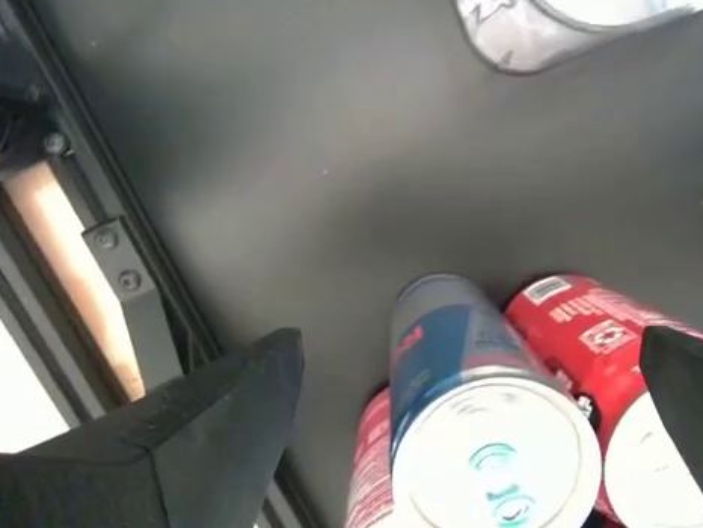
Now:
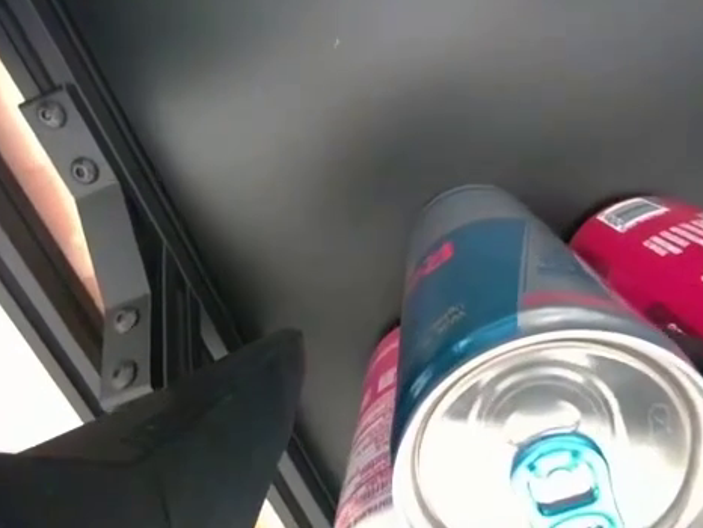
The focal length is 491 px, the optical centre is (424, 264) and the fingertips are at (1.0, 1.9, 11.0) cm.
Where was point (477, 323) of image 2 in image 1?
[438, 379]
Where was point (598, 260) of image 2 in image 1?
[521, 325]
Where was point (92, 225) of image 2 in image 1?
[134, 322]
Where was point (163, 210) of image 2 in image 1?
[187, 306]
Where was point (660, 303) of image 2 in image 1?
[553, 356]
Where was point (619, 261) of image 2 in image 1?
[533, 326]
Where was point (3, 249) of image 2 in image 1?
[51, 341]
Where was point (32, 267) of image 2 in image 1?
[73, 355]
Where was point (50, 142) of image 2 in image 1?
[104, 260]
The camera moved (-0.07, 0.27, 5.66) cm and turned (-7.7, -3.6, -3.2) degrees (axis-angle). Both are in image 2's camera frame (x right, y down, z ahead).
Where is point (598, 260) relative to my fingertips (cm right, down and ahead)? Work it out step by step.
Same point in image 1: (521, 325)
Lens distortion: small
Without the rotation = (521, 325) rotated by (7.7, 3.6, 3.2) degrees = (551, 265)
Shift in x = 551 - 598 = -47 px
Pixels from centre = 551 - 424 = 127 px
Depth = (focal length × move right - pixels from centre × move ahead) / shift = (491 × (-0.07) - 127 × 5.66) / (-47) = (-34.37 - 718.82) / (-47) = -753.19 / (-47) = 16.0 cm
Right of the camera = (x - centre x) × depth / focal length = (598 - 424) × 16.0 / 491 = 5.7 cm
Down from the camera = (y - centre y) × depth / focal length = (260 - 264) × 16.0 / 491 = -0.1 cm
From the fingertips = (right, down, depth) - fingertips = (5.7, -0.1, 16.0) - (1.0, 1.9, 11.0) = (4.7, -2.0, 5.0) cm
Between the fingers? no
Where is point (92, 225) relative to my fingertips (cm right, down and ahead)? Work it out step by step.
Same point in image 1: (134, 322)
Lens distortion: small
Without the rotation = (134, 322) rotated by (7.7, 3.6, 3.2) degrees = (175, 240)
Shift in x = 175 - 92 = 83 px
Pixels from centre = 175 - 424 = -249 px
Depth = (focal length × move right - pixels from centre × move ahead) / shift = (491 × (-0.07) - (-249) × 5.66) / 83 = (-34.37 - (-1409.34)) / 83 = 1374.97 / 83 = 16.6 cm
Right of the camera ≈ -11.4 cm
Down from the camera ≈ -1.3 cm
From the fingertips = (right, down, depth) - fingertips = (-11.4, -1.3, 16.6) - (1.0, 1.9, 11.0) = (-12.4, -3.2, 5.6) cm
Between the fingers? no
